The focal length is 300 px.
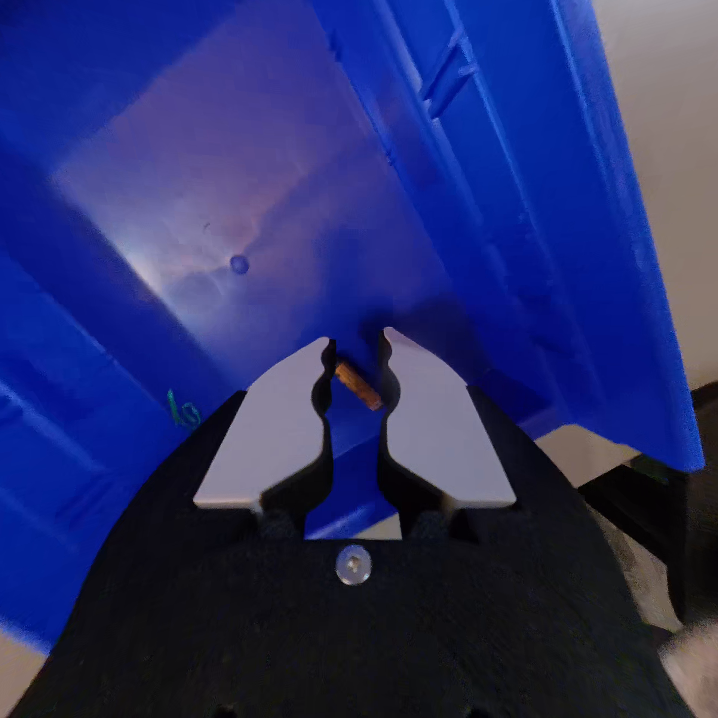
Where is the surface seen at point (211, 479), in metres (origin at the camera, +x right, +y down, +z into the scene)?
(-0.033, 0.027, 0.068)

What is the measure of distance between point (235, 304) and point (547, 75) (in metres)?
0.149

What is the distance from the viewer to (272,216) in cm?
15.0

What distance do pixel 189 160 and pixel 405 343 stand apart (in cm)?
13.1

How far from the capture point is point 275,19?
4.96 inches

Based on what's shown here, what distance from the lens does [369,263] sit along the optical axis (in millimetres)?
161

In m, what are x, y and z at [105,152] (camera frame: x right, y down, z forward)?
(-0.115, -0.094, 0.137)

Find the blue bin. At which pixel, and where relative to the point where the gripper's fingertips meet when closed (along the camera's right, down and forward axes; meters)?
(194, 194), offset (-0.077, -0.070, 0.000)

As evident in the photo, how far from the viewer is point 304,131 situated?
0.139 m

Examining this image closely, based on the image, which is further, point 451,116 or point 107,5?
point 107,5

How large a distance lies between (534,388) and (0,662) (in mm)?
452

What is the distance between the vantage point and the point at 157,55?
0.416 ft

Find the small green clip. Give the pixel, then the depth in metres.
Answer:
[186, 411], 0.181 metres

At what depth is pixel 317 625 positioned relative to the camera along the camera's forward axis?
43 mm

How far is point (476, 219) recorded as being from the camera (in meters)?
0.111

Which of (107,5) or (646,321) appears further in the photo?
(107,5)

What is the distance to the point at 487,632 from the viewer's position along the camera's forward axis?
4.3cm

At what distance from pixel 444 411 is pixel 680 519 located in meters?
0.266

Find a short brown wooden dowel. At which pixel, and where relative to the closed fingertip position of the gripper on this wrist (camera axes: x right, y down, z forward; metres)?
(358, 384), offset (0.001, 0.024, 0.029)

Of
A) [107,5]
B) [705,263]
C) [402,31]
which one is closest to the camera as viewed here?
[402,31]
